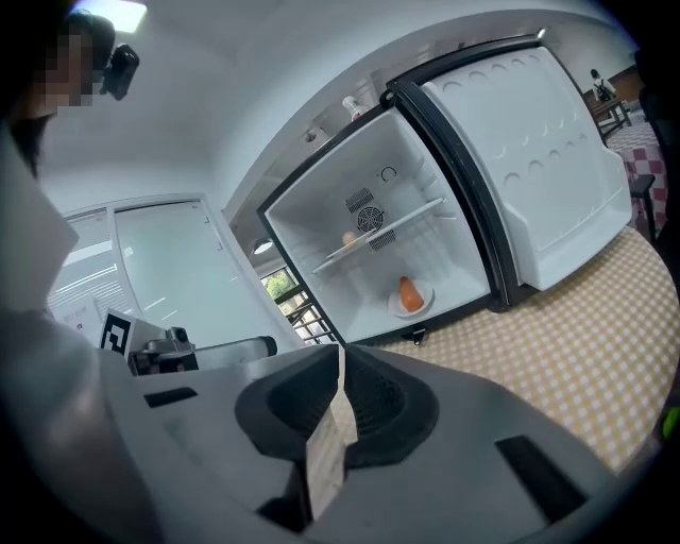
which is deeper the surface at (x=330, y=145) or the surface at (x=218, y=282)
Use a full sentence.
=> Between the surface at (x=330, y=145) and the surface at (x=218, y=282), the greater distance from the camera belongs to the surface at (x=218, y=282).
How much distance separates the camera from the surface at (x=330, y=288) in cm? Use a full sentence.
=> Looking through the camera, the surface at (x=330, y=288) is about 47.3 cm away.
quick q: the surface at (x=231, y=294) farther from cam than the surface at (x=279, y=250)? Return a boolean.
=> true
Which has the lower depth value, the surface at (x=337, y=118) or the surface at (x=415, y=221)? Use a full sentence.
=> Of the two, the surface at (x=337, y=118) and the surface at (x=415, y=221), the one nearest the camera is the surface at (x=415, y=221).
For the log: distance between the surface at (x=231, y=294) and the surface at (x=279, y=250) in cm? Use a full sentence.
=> Going straight from the surface at (x=231, y=294) to the surface at (x=279, y=250) covers 129.6 cm.
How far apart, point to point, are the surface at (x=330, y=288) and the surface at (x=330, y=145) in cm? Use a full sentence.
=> A straight line from the surface at (x=330, y=288) to the surface at (x=330, y=145) would be 36.7 cm long.
